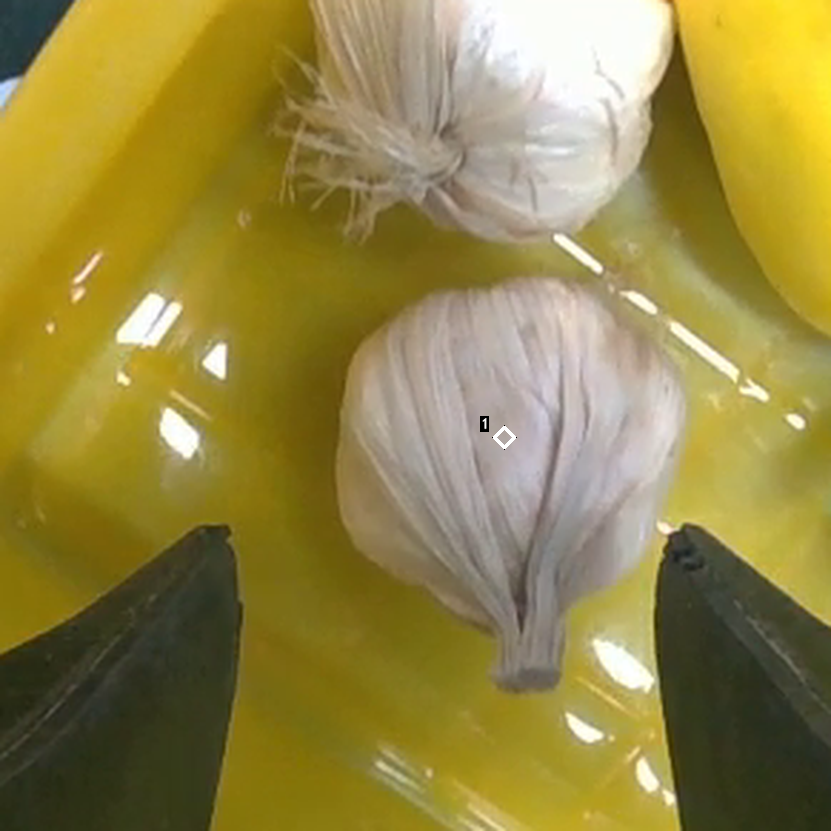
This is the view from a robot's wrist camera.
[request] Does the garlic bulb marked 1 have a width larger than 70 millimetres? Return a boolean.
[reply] False
